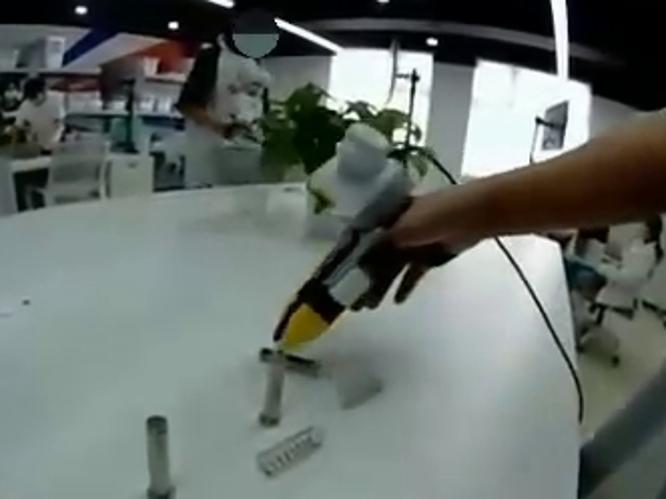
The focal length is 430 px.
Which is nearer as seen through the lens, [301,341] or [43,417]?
[43,417]

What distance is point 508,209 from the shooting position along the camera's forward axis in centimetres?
32.6

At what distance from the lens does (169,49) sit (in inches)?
195.12

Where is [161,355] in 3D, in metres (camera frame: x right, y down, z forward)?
(-0.156, 0.094, 0.355)

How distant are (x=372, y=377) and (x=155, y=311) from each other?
0.820 feet

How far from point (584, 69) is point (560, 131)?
2.173 metres

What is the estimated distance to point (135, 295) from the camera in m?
0.476

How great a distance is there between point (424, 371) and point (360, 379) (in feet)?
0.249

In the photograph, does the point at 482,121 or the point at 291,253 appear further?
the point at 482,121

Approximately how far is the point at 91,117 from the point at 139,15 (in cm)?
153.3

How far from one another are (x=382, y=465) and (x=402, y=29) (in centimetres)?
578.3

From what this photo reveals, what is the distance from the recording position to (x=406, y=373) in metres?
0.397

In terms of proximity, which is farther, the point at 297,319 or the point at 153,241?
the point at 153,241

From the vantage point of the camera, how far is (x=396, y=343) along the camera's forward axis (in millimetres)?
458

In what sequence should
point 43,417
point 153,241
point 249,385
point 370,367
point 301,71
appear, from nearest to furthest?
point 43,417, point 249,385, point 370,367, point 153,241, point 301,71

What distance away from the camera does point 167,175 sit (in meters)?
4.312

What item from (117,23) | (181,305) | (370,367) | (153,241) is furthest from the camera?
(117,23)

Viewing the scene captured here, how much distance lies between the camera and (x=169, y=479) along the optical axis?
0.655 ft

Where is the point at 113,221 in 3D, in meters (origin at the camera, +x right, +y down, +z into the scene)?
(-0.480, -0.078, 0.855)

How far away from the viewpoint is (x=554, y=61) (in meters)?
4.457

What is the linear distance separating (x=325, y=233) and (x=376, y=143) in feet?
1.904

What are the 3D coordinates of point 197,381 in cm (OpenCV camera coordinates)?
(-11.1, 10.8, 32.5)

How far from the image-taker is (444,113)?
527.2cm
